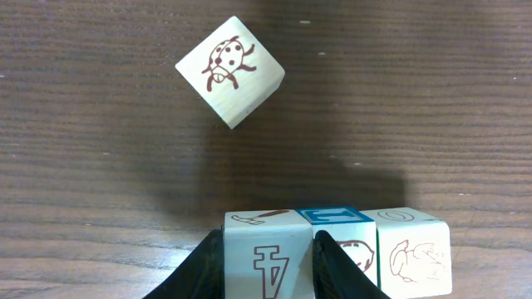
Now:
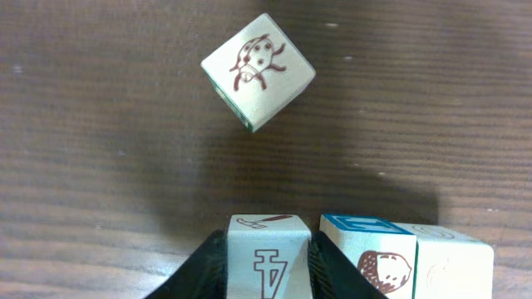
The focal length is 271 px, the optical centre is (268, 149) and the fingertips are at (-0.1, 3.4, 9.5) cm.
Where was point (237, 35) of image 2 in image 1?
[208, 37]
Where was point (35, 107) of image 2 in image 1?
[20, 112]
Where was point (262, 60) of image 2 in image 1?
[232, 61]
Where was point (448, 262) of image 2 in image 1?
[408, 243]
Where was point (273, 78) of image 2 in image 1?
[245, 78]
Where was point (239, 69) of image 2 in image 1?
[211, 70]
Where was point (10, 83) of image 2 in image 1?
out of view
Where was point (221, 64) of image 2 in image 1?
[194, 66]
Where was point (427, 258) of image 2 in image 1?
[388, 242]
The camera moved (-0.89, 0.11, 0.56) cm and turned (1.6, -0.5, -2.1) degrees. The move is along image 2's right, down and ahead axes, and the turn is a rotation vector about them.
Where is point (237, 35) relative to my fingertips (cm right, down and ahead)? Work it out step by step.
Match in image 1: (208, 37)
Lens distortion: small
Without the rotation = (208, 37) rotated by (-1.6, 0.5, 2.1) degrees = (215, 44)
Parallax in x = 215 - 237 = -22 px
Pixels from centre = 215 - 268 = -53 px
Depth = (focal length · move right - pixels from centre · move ahead) / parallax = (271 · (-0.89) - (-53) · 0.56) / (-22) = (-241.19 - (-29.68)) / (-22) = -211.51 / (-22) = 9.6 cm
Right of the camera = (x - centre x) · depth / focal length = (237 - 268) · 9.6 / 271 = -1.1 cm
Down from the camera = (y - centre y) · depth / focal length = (35 - 149) · 9.6 / 271 = -4.0 cm
Offset = (right, down, depth) - fingertips = (-1.1, -4.0, 9.6) - (-0.1, 3.4, 9.5) = (-1.0, -7.4, 0.1) cm
Between the fingers? no
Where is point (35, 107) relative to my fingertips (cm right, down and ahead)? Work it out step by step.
Match in image 1: (20, 112)
Lens distortion: small
Without the rotation = (20, 112) rotated by (-1.6, 0.5, 2.1) degrees = (27, 111)
Parallax in x = 27 - 35 = -8 px, too small to triangulate
Estimated depth ≈ 11.9 cm
Right of the camera ≈ -10.4 cm
Down from the camera ≈ -1.9 cm
Offset = (right, down, depth) - fingertips = (-10.4, -1.9, 11.9) - (-0.1, 3.4, 9.5) = (-10.3, -5.3, 2.4) cm
Between the fingers? no
